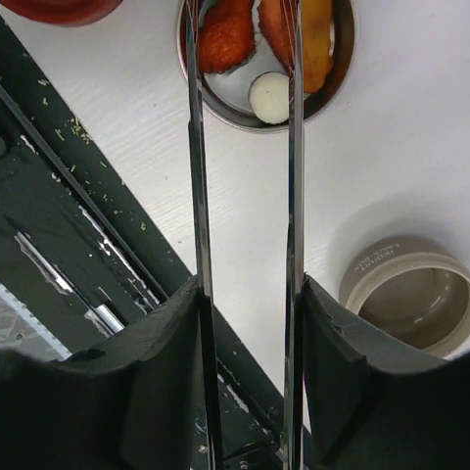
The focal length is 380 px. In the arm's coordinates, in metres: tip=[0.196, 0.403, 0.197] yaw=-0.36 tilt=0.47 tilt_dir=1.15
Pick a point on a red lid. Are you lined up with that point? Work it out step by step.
Red lid: pixel (87, 15)
Going straight down, the gripper lands at: (246, 167)
Gap right in the picture ≈ -0.106 m
Gap up in the picture ≈ 0.109 m
Picture right, in the arm's axes = (cos(yaw), sin(yaw)) = (cos(-0.36), sin(-0.36)) = (0.936, -0.352)
Picture up, in the arm's axes = (-sin(yaw), cos(yaw)) = (0.352, 0.936)
Move = gap right · picture right + gap up · picture up = -0.106 · (0.936, -0.352) + 0.109 · (0.352, 0.936) = (-0.061, 0.139) m
Target = tip + move = (0.196, 0.403) + (-0.061, 0.139) = (0.135, 0.542) m
Length of the move = √((-0.061)² + 0.139²) = 0.152 m
Lined up (within 0.02 m)? 0.152 ≥ 0.02, so no
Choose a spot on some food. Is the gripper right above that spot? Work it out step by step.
Food: pixel (227, 31)
Going straight down, the gripper lands at: (246, 167)
Gap right in the picture ≈ -0.012 m
Gap up in the picture ≈ 0.097 m
Picture right, in the arm's axes = (cos(yaw), sin(yaw)) = (cos(-0.36), sin(-0.36)) = (0.936, -0.352)
Picture up, in the arm's axes = (-sin(yaw), cos(yaw)) = (0.352, 0.936)
Move = gap right · picture right + gap up · picture up = -0.012 · (0.936, -0.352) + 0.097 · (0.352, 0.936) = (0.023, 0.095) m
Target = tip + move = (0.196, 0.403) + (0.023, 0.095) = (0.219, 0.498) m
Length of the move = √(0.023² + 0.095²) = 0.098 m
Lined up (within 0.02 m)? 0.098 ≥ 0.02, so no
